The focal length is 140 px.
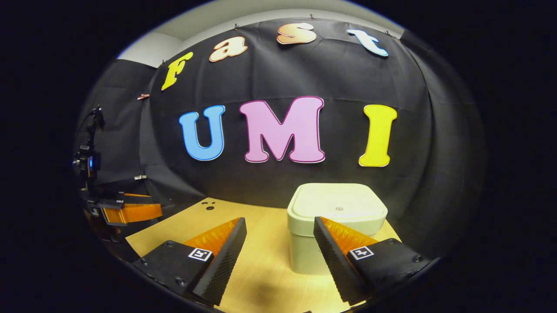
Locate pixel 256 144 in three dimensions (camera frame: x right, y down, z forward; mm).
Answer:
(-103, -83, 601)

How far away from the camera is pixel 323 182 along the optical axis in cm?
59.9

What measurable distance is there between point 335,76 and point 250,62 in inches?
15.11

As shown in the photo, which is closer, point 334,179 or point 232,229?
point 232,229

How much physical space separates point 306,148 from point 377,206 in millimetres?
394

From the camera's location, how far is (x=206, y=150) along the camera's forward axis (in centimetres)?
64.2

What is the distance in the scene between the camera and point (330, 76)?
43.1 centimetres

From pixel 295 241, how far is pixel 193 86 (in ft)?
2.847

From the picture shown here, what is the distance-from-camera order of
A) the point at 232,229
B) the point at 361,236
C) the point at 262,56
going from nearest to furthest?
the point at 361,236 < the point at 232,229 < the point at 262,56

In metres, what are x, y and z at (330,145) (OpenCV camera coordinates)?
(0.204, -0.072, 0.532)

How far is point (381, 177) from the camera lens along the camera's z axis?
0.513m

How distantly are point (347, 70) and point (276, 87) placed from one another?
31.6 centimetres

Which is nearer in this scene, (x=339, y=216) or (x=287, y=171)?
(x=339, y=216)

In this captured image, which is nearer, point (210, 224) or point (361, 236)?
point (361, 236)

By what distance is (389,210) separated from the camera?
0.549m

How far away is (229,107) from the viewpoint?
22.35 inches

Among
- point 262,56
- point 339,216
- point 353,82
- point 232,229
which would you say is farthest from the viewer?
point 262,56

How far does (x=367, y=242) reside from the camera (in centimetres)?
7.4

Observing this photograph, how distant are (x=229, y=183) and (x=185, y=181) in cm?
38.6

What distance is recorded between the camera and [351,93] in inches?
17.04

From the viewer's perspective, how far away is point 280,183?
652 mm

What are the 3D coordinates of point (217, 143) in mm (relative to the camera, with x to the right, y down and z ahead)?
(-302, -99, 623)

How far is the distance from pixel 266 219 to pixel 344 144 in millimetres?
532
